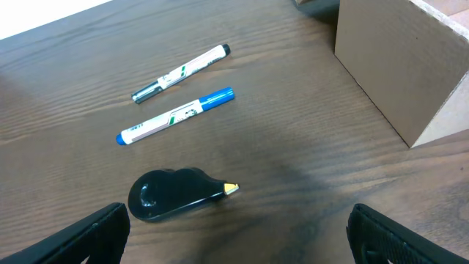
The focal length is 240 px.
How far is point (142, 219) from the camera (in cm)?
19.8
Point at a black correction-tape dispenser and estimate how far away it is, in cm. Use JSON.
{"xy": [168, 191], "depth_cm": 20.4}
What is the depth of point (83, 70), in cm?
38.3
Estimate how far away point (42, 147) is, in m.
0.301
